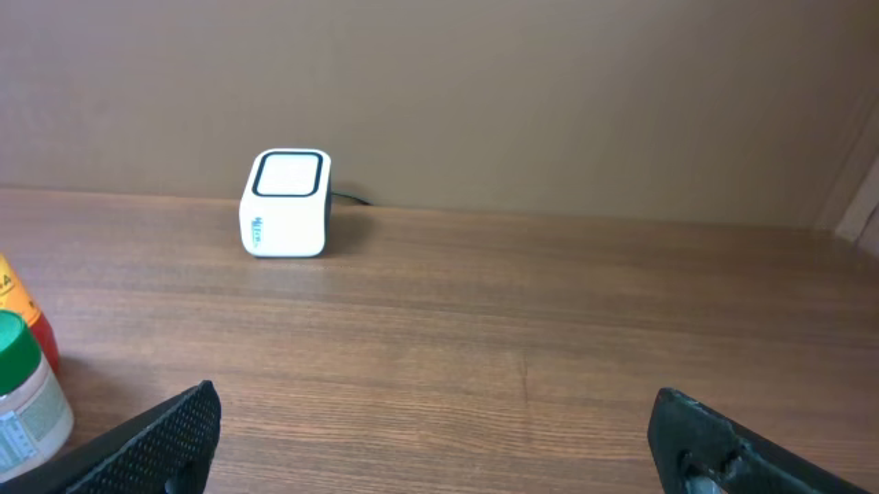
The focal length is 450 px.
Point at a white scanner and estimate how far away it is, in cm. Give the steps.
Location: (284, 199)
Edges: (241, 203), (330, 203)
Size in the image = 330 − 241 = 89 px
Real size ≈ 9.4 cm
Depth = focal length × real size / size in the image = 450 × 9.4 / 89 = 47.5 cm
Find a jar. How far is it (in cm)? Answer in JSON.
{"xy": [35, 409], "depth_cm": 23.7}
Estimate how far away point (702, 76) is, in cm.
54.1
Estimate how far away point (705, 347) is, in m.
0.390
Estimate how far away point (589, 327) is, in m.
0.408
